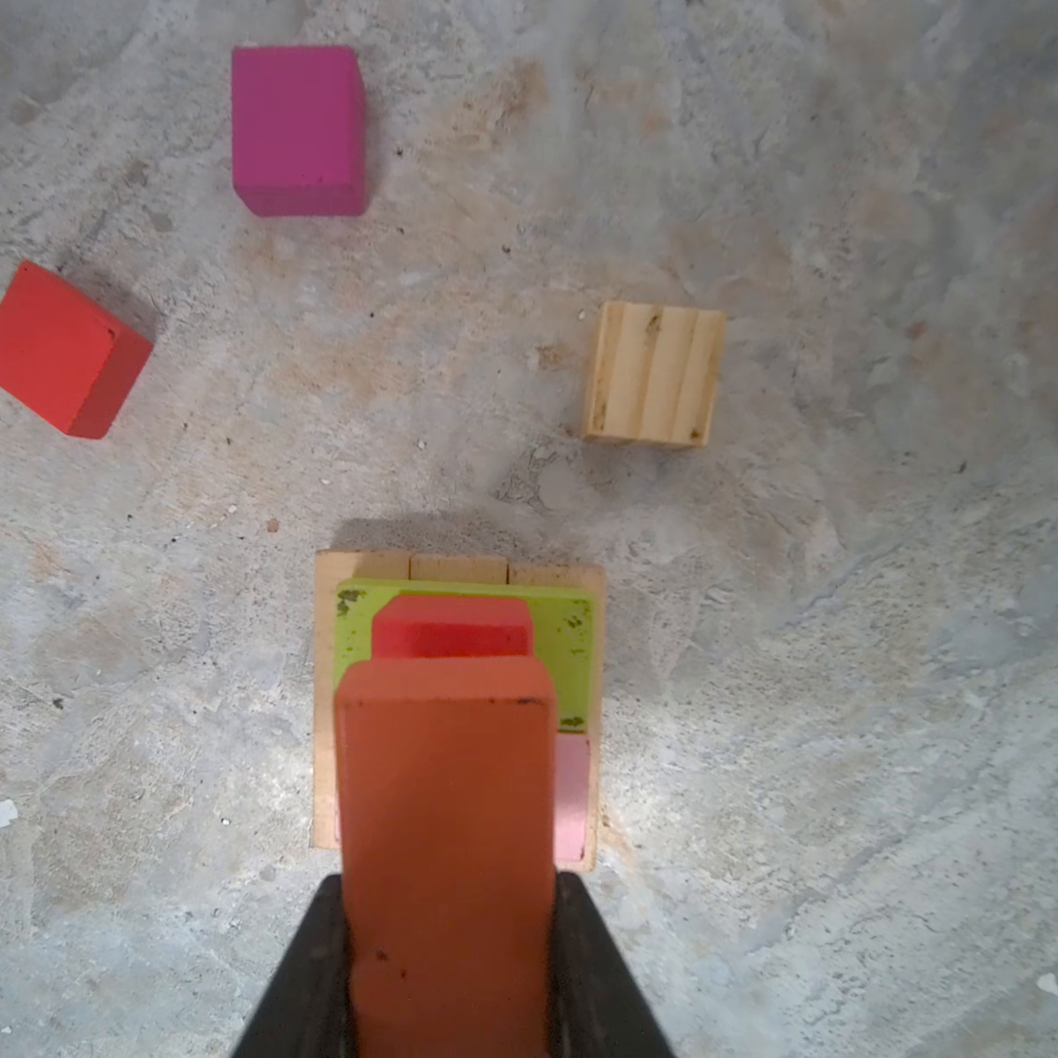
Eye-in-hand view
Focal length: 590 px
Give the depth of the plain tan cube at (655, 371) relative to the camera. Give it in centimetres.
14 cm

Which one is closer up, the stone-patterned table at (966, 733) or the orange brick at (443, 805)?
the orange brick

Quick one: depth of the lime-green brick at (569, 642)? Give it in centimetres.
14 cm

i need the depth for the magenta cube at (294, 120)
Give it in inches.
6 in

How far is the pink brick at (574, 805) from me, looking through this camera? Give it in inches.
5 in

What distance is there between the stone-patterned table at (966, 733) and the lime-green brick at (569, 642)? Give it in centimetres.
12 cm

